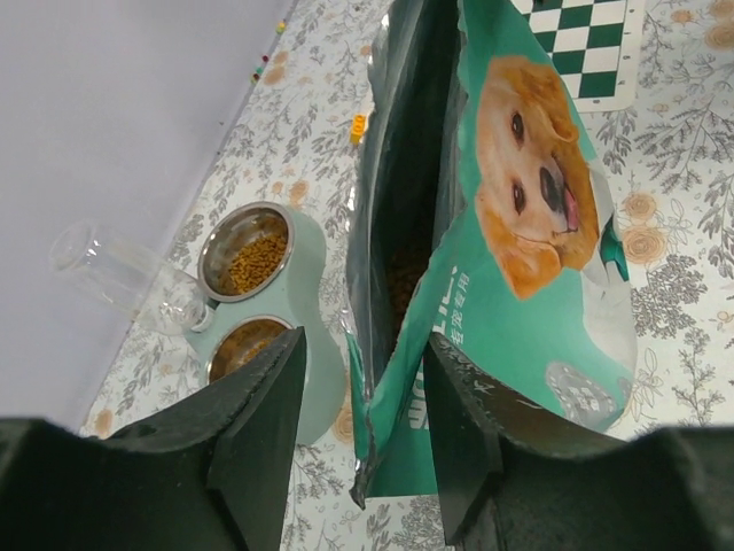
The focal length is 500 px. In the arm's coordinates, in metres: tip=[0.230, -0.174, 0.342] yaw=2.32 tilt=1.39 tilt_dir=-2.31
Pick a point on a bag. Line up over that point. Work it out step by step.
Bag: pixel (523, 287)
Where the gripper would land: (523, 476)
Gap right in the image: about 0.043 m
Gap up in the image: about 0.048 m
Image right, in the arm's axes = (cos(yaw), sin(yaw)) = (cos(2.32), sin(2.32)) = (-0.681, 0.732)
Image up, in the arm's axes = (-sin(yaw), cos(yaw)) = (-0.732, -0.681)
Move = gap right * image right + gap up * image up = 0.043 * (-0.681, 0.732) + 0.048 * (-0.732, -0.681) = (-0.064, -0.001) m
Goal = tip + move = (0.230, -0.174) + (-0.064, -0.001) = (0.166, -0.175) m
Distance to move = sqrt((-0.064)^2 + (-0.001)^2) = 0.064 m
Already lined up (within 0.02 m)? 0.064 >= 0.02, so no
